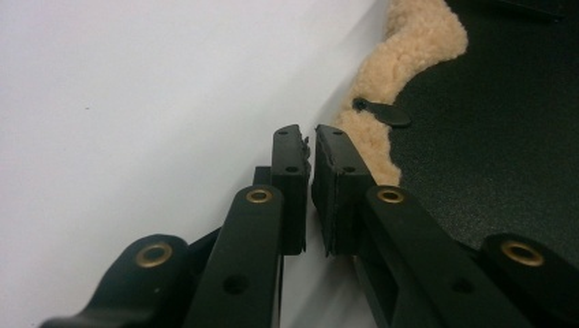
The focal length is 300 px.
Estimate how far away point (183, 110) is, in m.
0.140
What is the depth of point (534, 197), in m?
0.117
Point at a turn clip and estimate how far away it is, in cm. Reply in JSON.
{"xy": [381, 114], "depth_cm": 12.3}
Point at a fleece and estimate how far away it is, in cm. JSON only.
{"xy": [417, 41], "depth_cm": 13.8}
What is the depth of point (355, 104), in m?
0.127
